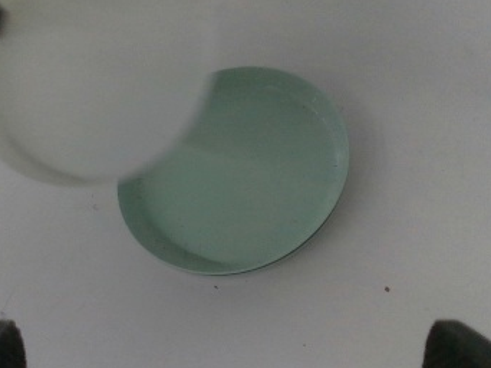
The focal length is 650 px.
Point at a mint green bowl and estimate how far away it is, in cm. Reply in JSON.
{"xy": [224, 207], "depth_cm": 51.1}
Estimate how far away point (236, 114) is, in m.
0.55
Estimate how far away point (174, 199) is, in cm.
52.7
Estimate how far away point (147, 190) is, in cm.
53.8
